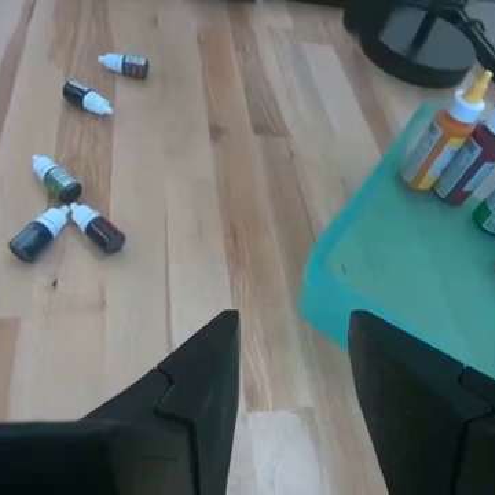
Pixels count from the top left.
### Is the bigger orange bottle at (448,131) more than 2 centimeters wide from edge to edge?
yep

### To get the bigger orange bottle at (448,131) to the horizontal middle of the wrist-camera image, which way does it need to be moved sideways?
left

